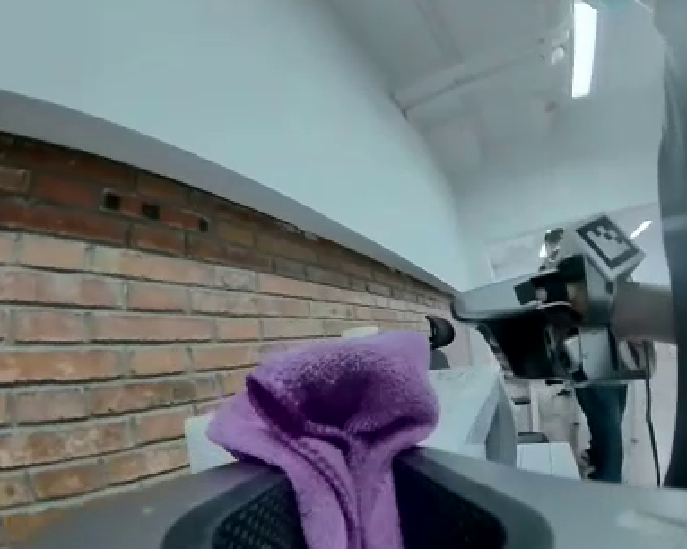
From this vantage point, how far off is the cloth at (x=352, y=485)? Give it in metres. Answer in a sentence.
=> Measured from the camera, the cloth at (x=352, y=485) is 0.083 metres away.
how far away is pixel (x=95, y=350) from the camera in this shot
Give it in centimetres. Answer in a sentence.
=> Pixel (x=95, y=350) is at a depth of 33.6 centimetres.
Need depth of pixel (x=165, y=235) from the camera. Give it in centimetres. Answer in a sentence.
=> Relative to the camera, pixel (x=165, y=235) sits at a depth of 49.4 centimetres.
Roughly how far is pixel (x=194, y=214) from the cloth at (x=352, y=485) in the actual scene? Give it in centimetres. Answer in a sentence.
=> The estimated distance from the cloth at (x=352, y=485) to pixel (x=194, y=214) is 62.1 centimetres.
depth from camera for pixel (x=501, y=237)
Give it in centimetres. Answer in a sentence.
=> In camera coordinates, pixel (x=501, y=237) has a depth of 295.0 centimetres.
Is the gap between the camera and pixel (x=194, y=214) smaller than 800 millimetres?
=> Yep
